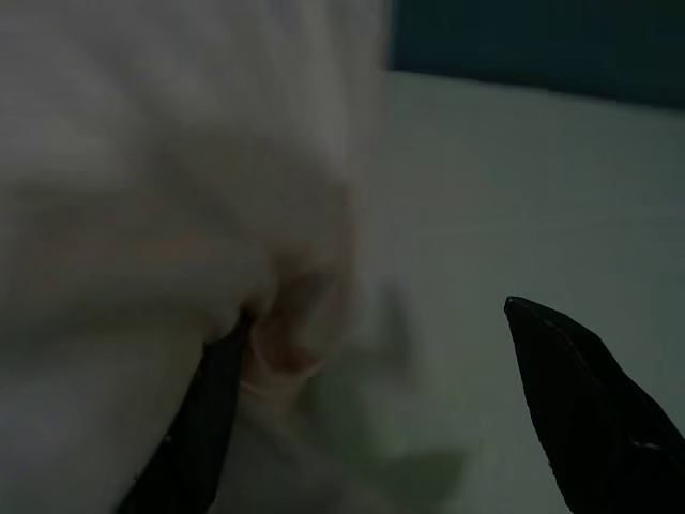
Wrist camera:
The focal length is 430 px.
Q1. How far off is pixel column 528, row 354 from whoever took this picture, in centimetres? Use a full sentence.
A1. The photo places pixel column 528, row 354 at a depth of 9.7 centimeters.

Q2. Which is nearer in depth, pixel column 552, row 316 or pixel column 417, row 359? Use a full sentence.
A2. Measured from the camera, the closer of pixel column 552, row 316 and pixel column 417, row 359 is pixel column 552, row 316.

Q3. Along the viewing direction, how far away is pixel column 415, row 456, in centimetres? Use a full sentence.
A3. From the viewpoint of this photo, pixel column 415, row 456 is 21.2 centimeters away.

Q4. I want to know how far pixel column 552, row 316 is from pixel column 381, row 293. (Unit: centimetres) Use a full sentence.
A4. The distance separating pixel column 552, row 316 and pixel column 381, row 293 is roughly 16.4 centimeters.

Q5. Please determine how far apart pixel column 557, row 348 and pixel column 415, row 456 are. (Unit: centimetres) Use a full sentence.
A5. Between pixel column 557, row 348 and pixel column 415, row 456, the distance is 15.1 centimeters.

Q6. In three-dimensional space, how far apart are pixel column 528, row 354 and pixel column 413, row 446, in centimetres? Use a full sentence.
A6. Going straight from pixel column 528, row 354 to pixel column 413, row 446 covers 13.9 centimeters.

